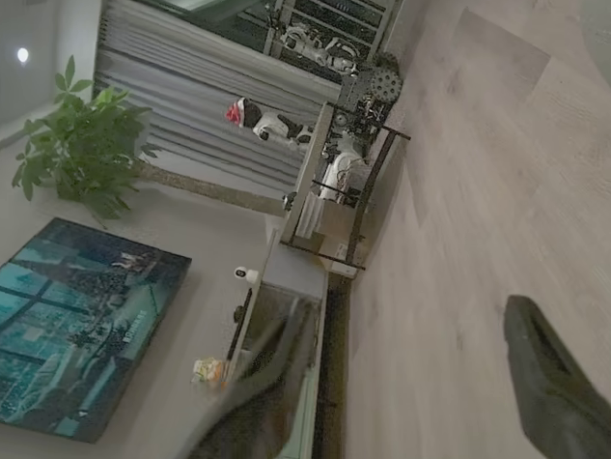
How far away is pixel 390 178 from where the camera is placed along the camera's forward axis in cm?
257.3

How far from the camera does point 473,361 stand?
1.06m

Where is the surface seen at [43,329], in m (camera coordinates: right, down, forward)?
(-1.093, 0.431, 2.302)

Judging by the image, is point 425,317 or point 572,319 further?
point 425,317

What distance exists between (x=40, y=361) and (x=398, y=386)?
1.49 metres

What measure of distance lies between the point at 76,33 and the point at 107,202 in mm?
1519

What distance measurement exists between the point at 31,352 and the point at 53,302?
0.29 meters

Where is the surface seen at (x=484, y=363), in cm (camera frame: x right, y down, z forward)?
(39.0, 29.8, 100.6)

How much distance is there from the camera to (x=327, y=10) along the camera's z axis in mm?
3689

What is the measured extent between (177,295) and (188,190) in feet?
2.53

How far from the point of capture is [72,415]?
2.01 metres

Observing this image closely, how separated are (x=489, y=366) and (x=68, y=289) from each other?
2.14 m

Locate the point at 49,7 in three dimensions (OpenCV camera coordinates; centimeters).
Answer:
(-180.2, -159.4, 385.8)

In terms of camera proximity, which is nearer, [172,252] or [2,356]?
[2,356]

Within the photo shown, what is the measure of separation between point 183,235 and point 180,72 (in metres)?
1.42

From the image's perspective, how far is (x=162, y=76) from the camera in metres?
3.87

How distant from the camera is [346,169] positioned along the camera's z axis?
3.09m

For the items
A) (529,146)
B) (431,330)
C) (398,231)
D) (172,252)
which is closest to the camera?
(529,146)

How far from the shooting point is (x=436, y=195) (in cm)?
169.9

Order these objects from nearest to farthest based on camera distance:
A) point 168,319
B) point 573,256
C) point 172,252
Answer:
1. point 573,256
2. point 168,319
3. point 172,252

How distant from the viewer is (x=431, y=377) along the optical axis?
1.26 metres

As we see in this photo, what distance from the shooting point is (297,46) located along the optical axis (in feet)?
10.65

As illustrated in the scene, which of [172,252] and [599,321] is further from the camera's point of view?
[172,252]
